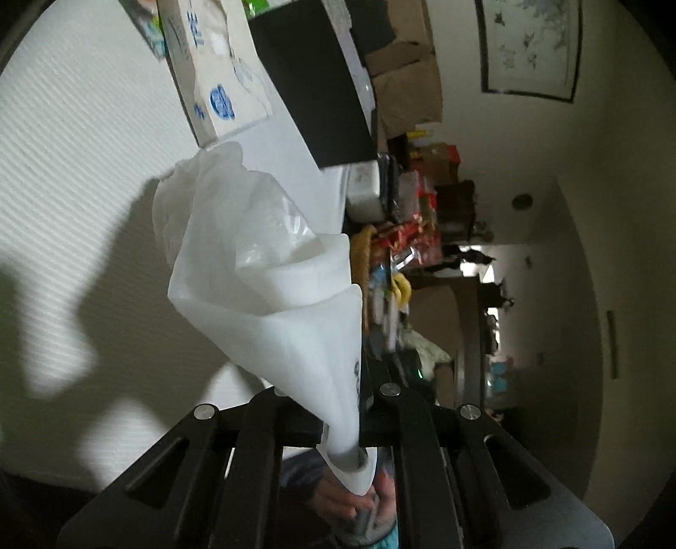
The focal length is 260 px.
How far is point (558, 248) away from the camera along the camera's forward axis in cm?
227.4

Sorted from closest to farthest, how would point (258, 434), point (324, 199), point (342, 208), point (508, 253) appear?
point (258, 434) → point (324, 199) → point (342, 208) → point (508, 253)

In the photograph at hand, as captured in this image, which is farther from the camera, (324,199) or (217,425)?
(324,199)

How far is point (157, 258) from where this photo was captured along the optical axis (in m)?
0.162

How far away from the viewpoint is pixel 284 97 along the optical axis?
1.093 feet

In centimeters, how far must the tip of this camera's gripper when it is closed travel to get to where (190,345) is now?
13.8

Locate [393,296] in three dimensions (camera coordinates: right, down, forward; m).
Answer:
(0.128, 0.054, 0.581)

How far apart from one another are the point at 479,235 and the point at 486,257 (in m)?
0.362

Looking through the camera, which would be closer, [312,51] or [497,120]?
[312,51]

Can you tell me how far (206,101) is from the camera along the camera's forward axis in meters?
0.172

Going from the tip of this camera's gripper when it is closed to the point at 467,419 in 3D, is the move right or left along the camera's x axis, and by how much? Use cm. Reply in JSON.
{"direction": "right", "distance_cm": 3.9}

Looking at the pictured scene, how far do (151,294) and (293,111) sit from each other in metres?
0.349

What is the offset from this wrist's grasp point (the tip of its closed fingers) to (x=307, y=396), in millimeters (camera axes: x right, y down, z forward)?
(-8, -2, -67)

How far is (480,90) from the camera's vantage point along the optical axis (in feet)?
4.837

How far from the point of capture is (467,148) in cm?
208.6

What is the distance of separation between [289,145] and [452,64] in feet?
6.271

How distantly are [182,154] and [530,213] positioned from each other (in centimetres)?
377.1

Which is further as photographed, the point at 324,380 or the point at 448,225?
the point at 448,225

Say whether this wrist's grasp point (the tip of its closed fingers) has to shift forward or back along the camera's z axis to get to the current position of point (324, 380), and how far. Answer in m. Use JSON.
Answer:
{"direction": "back", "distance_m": 0.065}

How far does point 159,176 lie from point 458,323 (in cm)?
197.8

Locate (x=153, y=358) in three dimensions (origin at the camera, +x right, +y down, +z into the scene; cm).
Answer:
(-13.5, 6.3, 15.0)

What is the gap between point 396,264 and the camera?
66.1cm

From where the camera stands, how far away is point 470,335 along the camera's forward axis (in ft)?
6.095

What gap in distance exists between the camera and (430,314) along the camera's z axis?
70.11 inches

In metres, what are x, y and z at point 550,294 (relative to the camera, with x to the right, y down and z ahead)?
(2.779, 0.290, 2.533)

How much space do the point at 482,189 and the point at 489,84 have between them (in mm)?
1370

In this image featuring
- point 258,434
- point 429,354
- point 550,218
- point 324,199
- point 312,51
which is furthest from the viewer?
point 550,218
